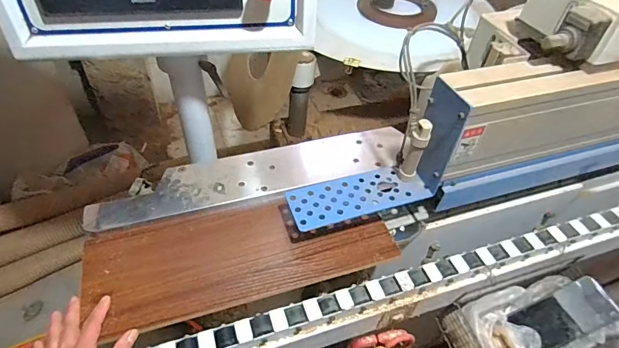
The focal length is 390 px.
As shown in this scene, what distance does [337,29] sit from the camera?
1147mm

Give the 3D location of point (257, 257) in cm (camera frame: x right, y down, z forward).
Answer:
(-8.1, 12.9, 61.0)

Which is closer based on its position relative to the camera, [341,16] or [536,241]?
[536,241]

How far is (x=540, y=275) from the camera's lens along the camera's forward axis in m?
0.718

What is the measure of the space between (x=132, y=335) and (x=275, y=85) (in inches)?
34.06

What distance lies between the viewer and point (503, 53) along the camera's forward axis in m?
0.669

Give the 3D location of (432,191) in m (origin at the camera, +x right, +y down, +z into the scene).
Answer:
(0.199, 0.028, 0.649)

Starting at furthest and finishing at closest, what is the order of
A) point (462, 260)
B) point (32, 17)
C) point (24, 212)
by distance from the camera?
point (24, 212)
point (462, 260)
point (32, 17)

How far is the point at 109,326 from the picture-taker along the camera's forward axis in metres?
0.518

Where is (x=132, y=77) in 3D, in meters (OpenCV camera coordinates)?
(-0.901, -0.492, 1.955)

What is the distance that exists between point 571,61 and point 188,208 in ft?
2.075

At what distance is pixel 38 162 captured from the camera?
1.916 meters

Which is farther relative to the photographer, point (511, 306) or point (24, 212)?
point (24, 212)

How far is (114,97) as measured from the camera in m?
2.000

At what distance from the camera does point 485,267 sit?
0.645 m

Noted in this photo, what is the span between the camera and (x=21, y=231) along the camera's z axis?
1467 mm

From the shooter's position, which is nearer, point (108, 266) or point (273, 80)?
point (108, 266)

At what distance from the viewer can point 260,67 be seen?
134.0 centimetres

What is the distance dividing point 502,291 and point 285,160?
1.446 ft

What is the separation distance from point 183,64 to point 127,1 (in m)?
0.153

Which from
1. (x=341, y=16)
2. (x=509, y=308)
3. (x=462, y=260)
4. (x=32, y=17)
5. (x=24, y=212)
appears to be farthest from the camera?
(x=24, y=212)

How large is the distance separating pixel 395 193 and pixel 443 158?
0.093m

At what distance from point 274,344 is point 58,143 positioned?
193.1 centimetres
